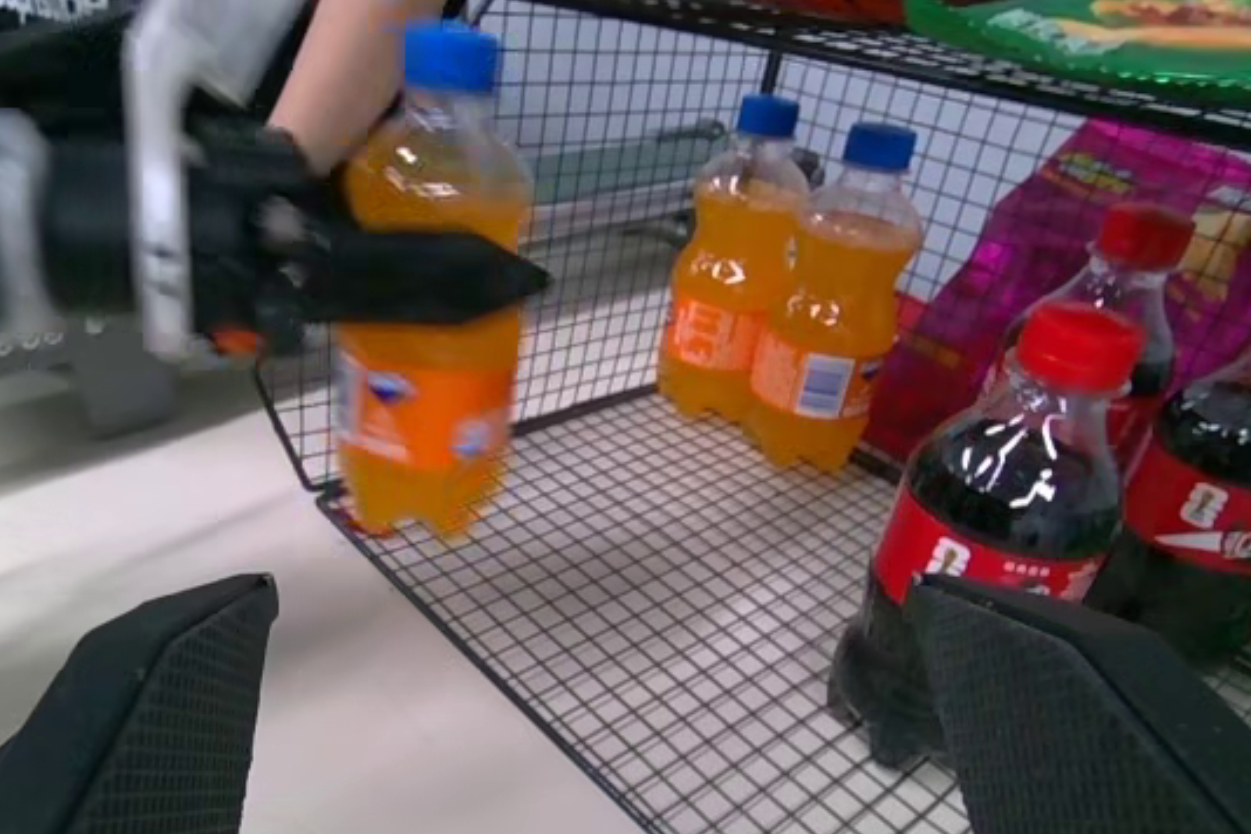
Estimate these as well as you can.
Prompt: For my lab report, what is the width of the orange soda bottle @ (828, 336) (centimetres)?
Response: It measures about 5.0 centimetres.

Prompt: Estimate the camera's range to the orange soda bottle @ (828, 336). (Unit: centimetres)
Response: Close to 41.8 centimetres.

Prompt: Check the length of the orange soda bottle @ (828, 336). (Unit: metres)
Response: 0.155 metres or so.

